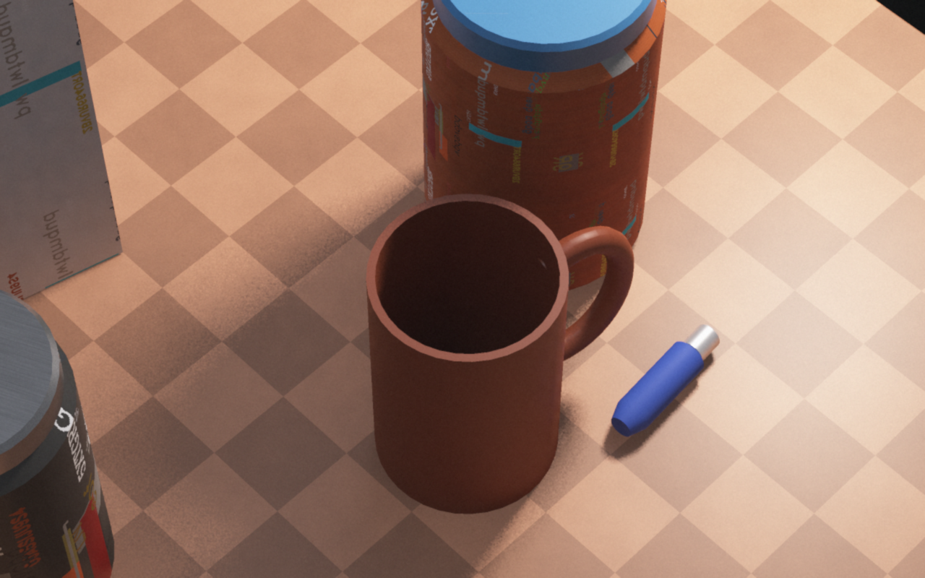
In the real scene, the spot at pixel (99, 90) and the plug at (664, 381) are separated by 10.6 in, point to point.
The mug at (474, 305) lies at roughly 35.6 in from the camera.
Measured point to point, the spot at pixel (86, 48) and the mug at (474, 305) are 8.9 in apart.
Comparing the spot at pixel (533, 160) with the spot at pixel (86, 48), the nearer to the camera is the spot at pixel (533, 160).
